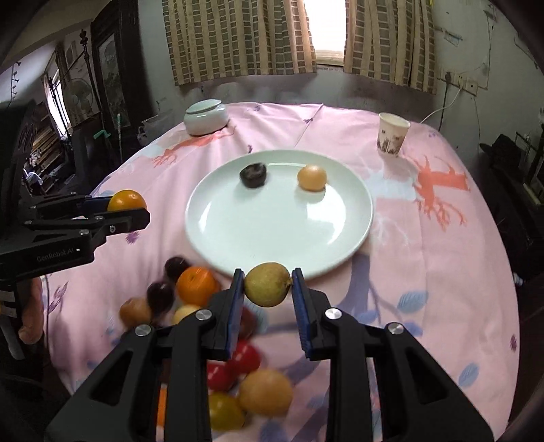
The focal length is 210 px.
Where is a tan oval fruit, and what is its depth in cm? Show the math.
Position in the image: (267, 283)
Edge pixels: (256, 304), (277, 263)
Size in the image = sqrt((277 - 256)^2 + (304 - 263)^2) = 46 px
Real size: about 2.6 cm
Distance = focal length * real size / size in the image = 210 * 2.6 / 46 = 11.9 cm
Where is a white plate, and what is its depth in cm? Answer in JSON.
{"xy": [237, 226], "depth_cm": 28.5}
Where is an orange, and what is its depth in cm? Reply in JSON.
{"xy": [125, 200], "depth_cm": 14.6}
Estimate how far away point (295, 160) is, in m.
0.358
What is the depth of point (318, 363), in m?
0.160
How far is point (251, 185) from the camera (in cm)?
33.3
